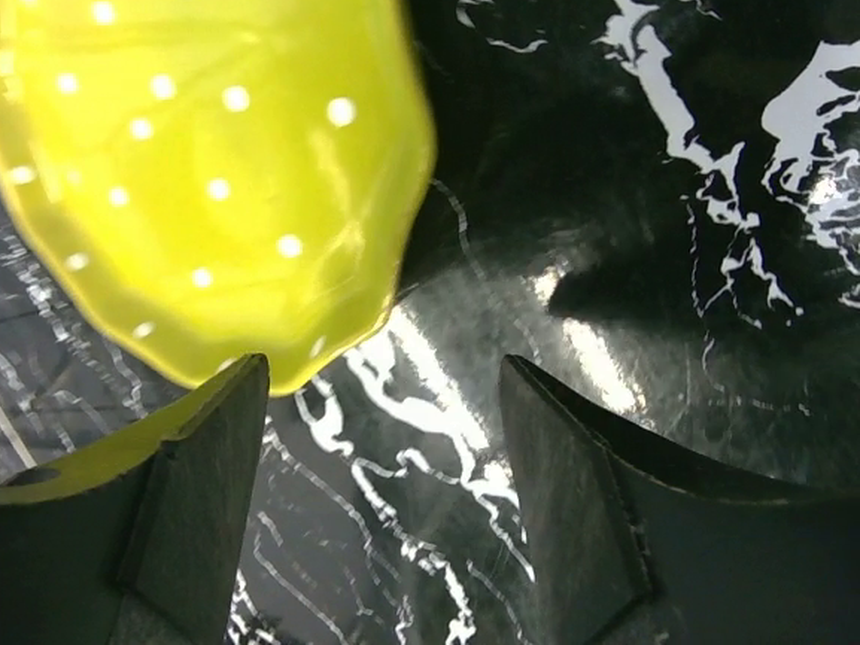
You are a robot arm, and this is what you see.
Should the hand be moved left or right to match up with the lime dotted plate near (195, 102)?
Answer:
left
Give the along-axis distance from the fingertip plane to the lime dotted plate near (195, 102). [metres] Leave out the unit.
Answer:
0.084
